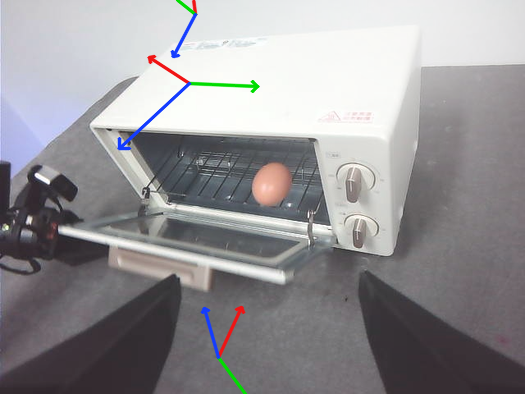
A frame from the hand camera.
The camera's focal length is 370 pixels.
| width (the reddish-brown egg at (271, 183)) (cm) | 4.4 |
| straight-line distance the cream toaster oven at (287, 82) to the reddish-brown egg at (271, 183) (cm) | 11.2 |
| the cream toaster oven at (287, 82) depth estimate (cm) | 40.6 |
